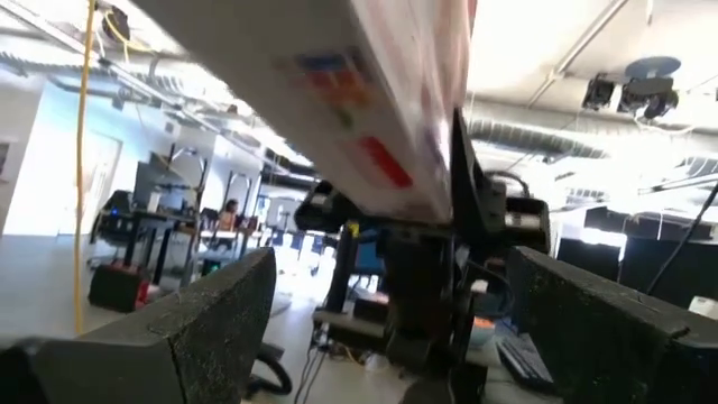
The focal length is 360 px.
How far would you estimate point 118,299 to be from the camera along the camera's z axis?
11.131 feet

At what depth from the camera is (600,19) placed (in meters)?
2.79

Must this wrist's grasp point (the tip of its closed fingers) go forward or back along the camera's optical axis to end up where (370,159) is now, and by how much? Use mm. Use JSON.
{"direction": "forward", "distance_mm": 43}

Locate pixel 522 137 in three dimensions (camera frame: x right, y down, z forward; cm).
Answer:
(189.3, -80.6, 427.1)

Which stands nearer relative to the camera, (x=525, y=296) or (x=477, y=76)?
(x=525, y=296)

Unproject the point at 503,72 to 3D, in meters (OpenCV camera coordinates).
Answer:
(1.446, -1.366, 3.700)

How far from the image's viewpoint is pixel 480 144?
15.171 ft

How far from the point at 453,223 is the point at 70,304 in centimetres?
404.4

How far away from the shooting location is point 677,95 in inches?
122.68

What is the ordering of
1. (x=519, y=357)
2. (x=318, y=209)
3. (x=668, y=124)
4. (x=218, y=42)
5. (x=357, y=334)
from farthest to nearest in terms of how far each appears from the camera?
(x=668, y=124)
(x=519, y=357)
(x=357, y=334)
(x=318, y=209)
(x=218, y=42)

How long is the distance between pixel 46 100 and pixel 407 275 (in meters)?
6.40

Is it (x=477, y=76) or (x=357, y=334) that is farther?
(x=477, y=76)

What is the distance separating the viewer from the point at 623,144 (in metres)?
3.94

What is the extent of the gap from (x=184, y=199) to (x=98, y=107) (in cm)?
219.0

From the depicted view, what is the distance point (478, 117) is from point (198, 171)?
139.10 inches

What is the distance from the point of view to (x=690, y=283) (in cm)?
256.1

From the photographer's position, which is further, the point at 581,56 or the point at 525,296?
the point at 581,56

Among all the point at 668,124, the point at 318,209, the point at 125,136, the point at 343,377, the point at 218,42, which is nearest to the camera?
the point at 218,42

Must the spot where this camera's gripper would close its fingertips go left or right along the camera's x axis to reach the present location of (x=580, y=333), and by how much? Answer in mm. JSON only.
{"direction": "right", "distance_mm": 36}

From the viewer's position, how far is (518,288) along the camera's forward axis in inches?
3.96

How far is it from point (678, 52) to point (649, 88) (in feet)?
1.05

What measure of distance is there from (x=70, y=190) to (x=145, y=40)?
2360 millimetres

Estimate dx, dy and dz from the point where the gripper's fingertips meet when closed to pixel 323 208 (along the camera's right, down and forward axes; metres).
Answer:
(-0.041, -0.017, 0.179)

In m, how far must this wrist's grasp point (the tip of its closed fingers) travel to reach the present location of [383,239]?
0.17

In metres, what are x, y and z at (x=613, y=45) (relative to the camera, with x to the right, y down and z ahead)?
(2.132, -1.360, 3.046)

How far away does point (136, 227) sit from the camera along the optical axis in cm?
380.5

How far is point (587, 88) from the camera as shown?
366.7cm
